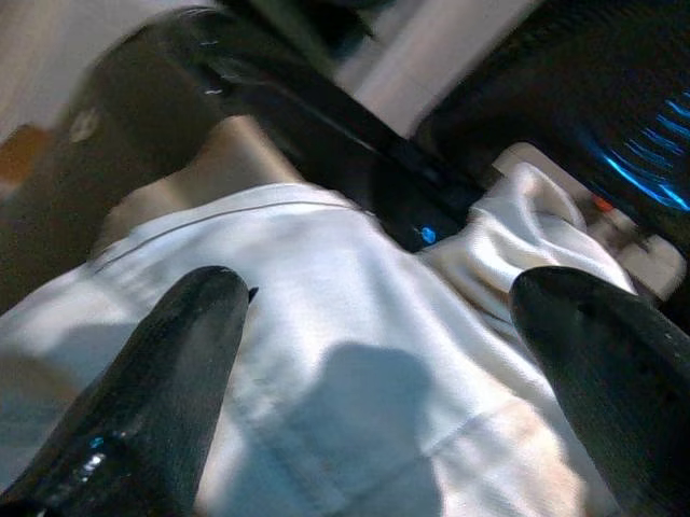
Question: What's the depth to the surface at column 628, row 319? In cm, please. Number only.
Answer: 7

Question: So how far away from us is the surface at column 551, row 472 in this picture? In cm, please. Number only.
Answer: 10

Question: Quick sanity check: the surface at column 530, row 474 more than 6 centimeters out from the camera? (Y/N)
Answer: Y

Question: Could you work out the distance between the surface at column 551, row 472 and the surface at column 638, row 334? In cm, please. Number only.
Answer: 5

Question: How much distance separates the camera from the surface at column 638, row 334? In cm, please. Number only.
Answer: 7

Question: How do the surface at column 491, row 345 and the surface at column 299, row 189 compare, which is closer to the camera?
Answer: surface at column 491, row 345

